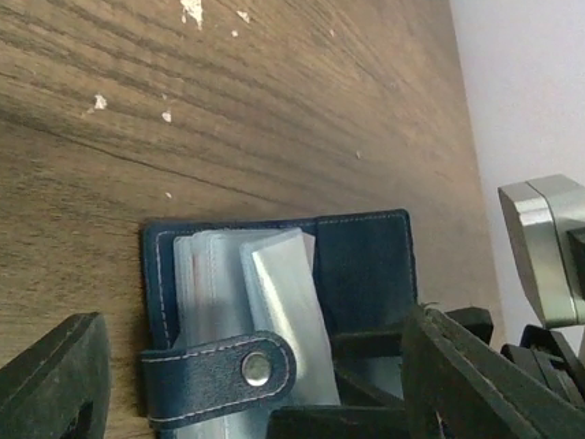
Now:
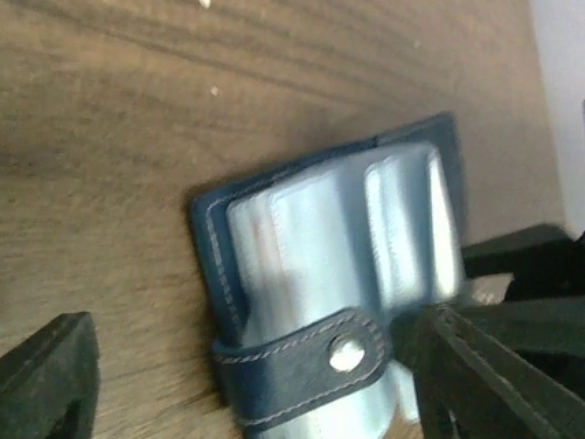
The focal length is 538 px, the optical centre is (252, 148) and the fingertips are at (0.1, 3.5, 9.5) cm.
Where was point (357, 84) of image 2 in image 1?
[300, 190]
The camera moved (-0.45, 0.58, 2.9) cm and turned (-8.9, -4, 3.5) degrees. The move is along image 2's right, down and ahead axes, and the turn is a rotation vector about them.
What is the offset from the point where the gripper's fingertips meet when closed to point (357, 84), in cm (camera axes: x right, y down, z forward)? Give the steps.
In image 1: (300, 190)
Lens distortion: small
With the camera's turn undone = (300, 190) rotated by (8.9, 4, -3.5) degrees = (338, 102)
Disparity in x = 338 - 357 = -19 px
Pixels from centre = 338 - 252 = 86 px
Depth = (focal length · move right - pixels from centre · move ahead) / disparity = (538 · (-0.45) - 86 · 2.9) / (-19) = (-242.1 - 249.4) / (-19) = -491.5 / (-19) = 25.9 cm
Right of the camera = (x - centre x) · depth / focal length = (357 - 252) · 25.9 / 538 = 5.1 cm
Down from the camera = (y - centre y) · depth / focal length = (84 - 148) · 25.9 / 538 = -3.1 cm
From the fingertips = (right, down, depth) - fingertips = (5.1, -3.1, 25.9) - (0.1, 3.5, 9.5) = (5.0, -6.6, 16.4) cm
Would the fingertips close on that exact spot? no
